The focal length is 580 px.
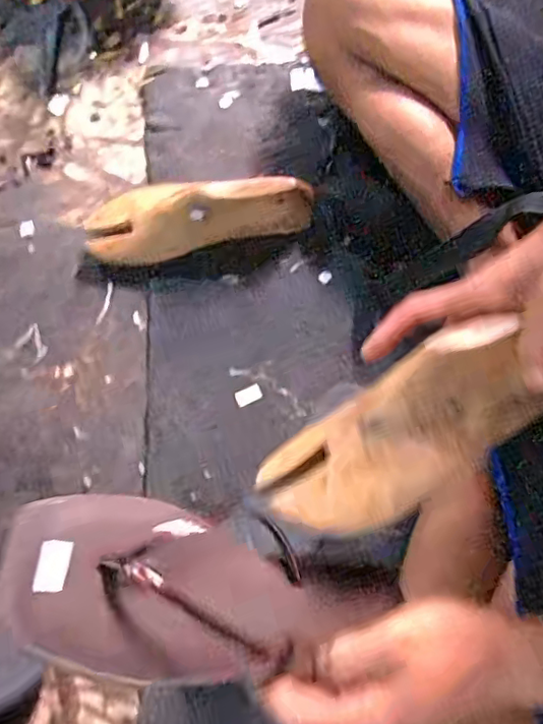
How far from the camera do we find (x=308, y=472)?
0.381m

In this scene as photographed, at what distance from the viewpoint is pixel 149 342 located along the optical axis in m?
0.611

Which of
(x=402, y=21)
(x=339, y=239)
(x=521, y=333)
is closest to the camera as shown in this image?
(x=521, y=333)

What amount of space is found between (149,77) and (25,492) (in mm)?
451

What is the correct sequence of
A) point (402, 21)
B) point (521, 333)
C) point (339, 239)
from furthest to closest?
point (339, 239) > point (402, 21) > point (521, 333)

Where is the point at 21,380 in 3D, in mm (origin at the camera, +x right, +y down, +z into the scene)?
(-252, 15, 629)

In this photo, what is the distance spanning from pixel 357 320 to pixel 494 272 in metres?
0.225

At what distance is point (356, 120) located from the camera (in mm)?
486

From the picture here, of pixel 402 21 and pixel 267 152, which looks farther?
pixel 267 152

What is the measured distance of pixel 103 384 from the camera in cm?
61.7

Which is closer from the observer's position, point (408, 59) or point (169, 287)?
point (408, 59)

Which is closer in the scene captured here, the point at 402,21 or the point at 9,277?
the point at 402,21

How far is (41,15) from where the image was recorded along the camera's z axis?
2.169ft

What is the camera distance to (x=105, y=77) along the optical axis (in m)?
0.641

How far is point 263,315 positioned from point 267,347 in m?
0.032

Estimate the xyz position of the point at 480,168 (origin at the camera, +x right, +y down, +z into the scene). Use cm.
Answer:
(17.9, -16.5, 45.9)

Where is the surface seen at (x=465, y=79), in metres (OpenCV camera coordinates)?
(0.166, -0.243, 0.454)

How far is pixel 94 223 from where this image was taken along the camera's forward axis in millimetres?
601

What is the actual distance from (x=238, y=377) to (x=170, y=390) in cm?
7.1

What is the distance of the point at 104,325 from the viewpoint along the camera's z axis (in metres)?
0.615

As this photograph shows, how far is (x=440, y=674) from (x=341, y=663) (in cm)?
5.7

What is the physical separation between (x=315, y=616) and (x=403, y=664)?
0.063 m

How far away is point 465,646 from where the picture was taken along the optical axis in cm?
34.2
